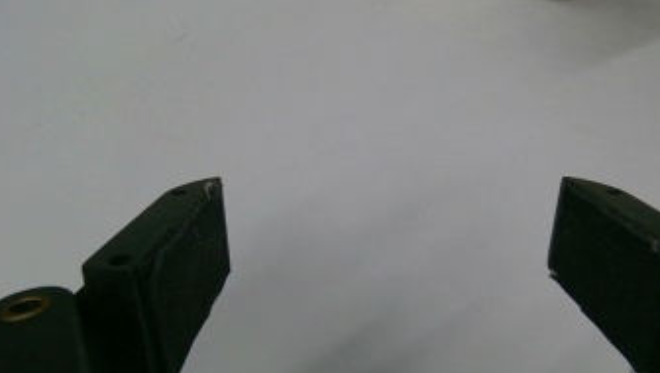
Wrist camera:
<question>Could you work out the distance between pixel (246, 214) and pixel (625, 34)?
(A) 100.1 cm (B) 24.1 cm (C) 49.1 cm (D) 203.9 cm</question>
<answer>B</answer>
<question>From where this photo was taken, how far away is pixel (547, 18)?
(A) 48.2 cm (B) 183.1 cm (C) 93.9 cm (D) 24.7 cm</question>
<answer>D</answer>
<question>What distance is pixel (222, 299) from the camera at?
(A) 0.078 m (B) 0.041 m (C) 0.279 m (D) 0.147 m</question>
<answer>D</answer>
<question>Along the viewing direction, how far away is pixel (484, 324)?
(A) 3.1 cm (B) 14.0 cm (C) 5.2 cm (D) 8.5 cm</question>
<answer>B</answer>
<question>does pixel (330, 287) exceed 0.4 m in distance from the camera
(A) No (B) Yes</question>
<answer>A</answer>
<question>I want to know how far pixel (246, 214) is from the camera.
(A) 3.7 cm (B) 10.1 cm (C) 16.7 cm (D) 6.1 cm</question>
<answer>C</answer>
